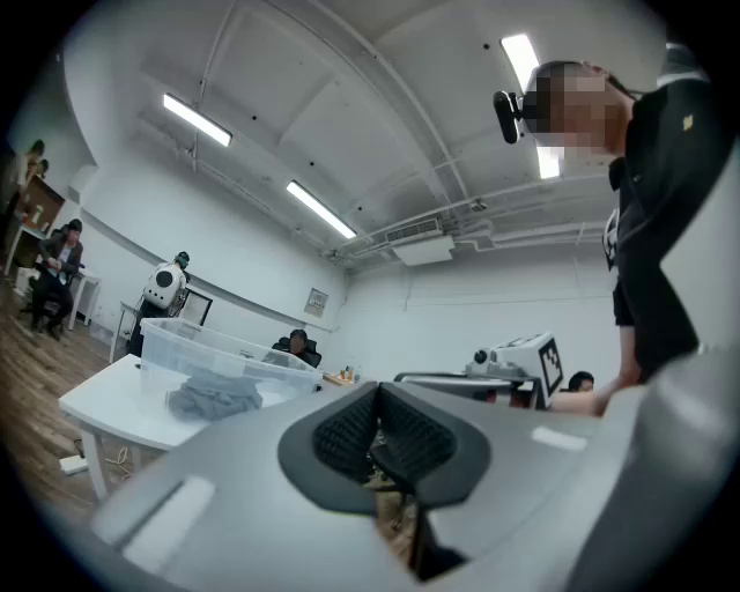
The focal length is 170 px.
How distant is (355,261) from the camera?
158.11 inches

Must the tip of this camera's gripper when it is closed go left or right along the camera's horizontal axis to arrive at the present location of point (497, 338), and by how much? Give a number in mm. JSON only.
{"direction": "right", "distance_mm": 1557}

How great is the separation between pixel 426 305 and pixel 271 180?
3.292 metres

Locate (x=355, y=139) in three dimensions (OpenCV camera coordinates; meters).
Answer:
(-0.221, -1.897, 1.703)

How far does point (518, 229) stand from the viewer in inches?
77.50

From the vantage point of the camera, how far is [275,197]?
102.37 inches

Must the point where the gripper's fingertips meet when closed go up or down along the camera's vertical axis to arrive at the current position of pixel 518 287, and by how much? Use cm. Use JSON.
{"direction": "up", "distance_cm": 15.6}

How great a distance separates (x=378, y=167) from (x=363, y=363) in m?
3.126

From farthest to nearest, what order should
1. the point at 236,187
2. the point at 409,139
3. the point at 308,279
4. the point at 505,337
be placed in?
the point at 308,279, the point at 236,187, the point at 505,337, the point at 409,139

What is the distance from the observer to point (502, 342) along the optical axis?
1845mm

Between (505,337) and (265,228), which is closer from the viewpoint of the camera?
(505,337)

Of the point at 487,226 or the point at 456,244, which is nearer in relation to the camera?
the point at 487,226

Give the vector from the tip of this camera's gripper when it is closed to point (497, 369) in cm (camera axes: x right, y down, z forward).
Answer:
(12.3, 2.6, 4.4)

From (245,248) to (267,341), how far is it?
5.820ft

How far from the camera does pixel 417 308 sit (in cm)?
282.9

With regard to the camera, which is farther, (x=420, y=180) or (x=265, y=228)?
(x=265, y=228)

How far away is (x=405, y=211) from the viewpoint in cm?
264.9

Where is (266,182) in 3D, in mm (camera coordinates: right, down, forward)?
(-1797, -1898, 2359)

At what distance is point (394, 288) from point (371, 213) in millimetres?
1437

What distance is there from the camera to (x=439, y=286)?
2736 millimetres

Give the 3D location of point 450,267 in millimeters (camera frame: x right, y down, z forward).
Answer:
(1270, -454, 2743)

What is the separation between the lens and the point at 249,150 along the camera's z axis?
1.783 meters

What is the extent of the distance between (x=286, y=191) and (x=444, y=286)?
10.122ft

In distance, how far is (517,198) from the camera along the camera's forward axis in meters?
1.785

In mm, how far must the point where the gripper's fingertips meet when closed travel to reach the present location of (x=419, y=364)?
2591

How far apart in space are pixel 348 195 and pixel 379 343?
2551 mm

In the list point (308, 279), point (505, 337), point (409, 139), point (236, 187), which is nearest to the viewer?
point (409, 139)
